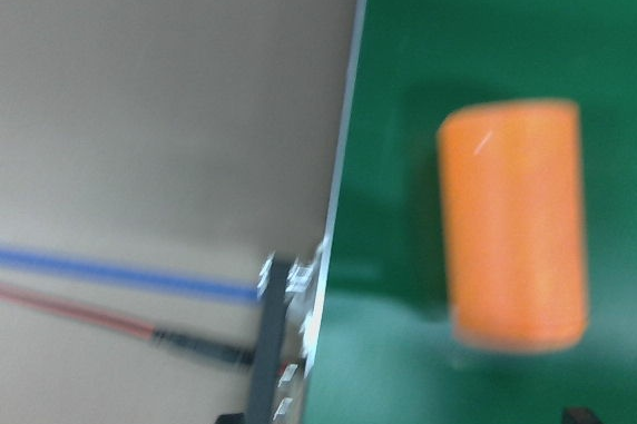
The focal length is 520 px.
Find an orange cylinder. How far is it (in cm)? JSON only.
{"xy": [508, 155], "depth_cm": 17.1}
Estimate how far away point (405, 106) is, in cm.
19.6
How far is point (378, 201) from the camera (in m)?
0.20
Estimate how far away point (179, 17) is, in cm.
26.3
